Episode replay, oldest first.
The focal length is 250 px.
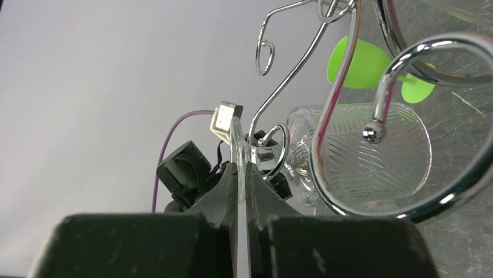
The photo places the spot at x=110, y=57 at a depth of sixty-eight centimetres.
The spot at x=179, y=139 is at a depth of seventy-two centimetres.
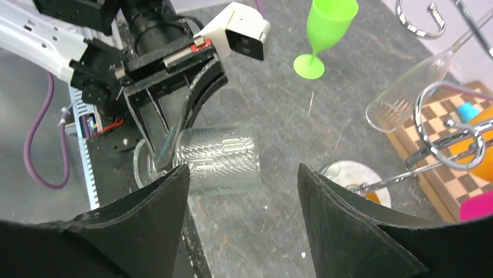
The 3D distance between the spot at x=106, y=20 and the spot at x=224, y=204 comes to thirty-two centimetres.
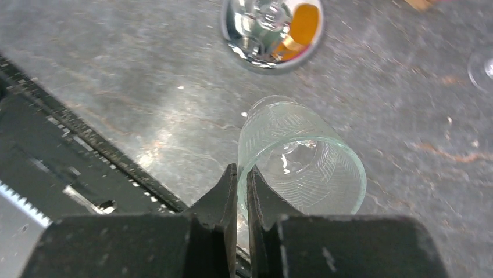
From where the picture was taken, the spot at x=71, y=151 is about thirty-five centimetres away.
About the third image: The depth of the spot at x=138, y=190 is thirty-five centimetres.
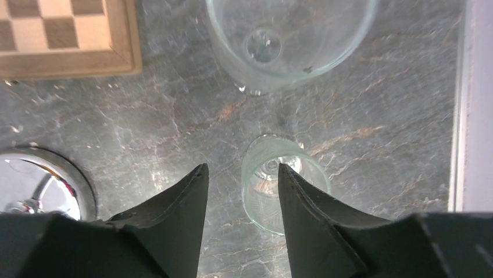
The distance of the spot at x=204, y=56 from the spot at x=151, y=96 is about eight centimetres.
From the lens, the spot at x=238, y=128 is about twenty-nine centimetres away.
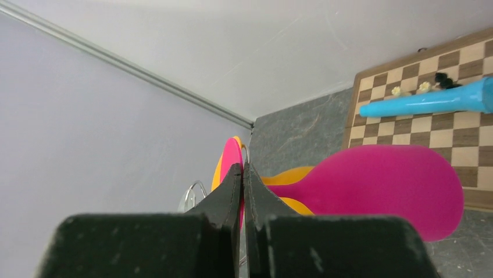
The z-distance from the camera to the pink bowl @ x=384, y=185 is seventeen centimetres.
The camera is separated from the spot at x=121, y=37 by seventy-two centimetres.
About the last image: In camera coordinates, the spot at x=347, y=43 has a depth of fifty-two centimetres.
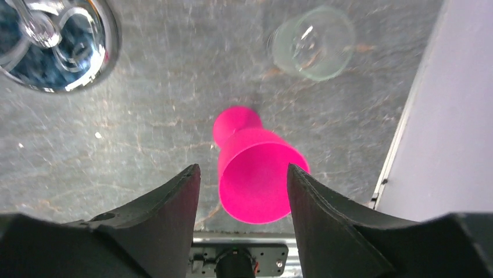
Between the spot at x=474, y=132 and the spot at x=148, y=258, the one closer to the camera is the spot at x=148, y=258.
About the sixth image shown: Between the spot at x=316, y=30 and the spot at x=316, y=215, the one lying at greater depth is the spot at x=316, y=30.
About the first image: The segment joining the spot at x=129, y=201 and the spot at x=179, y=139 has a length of twenty-two centimetres.
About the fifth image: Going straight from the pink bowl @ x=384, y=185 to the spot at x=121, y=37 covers seventy-eight centimetres.
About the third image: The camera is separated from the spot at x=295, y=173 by eighteen centimetres.
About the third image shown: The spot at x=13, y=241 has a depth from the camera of thirty-five centimetres.
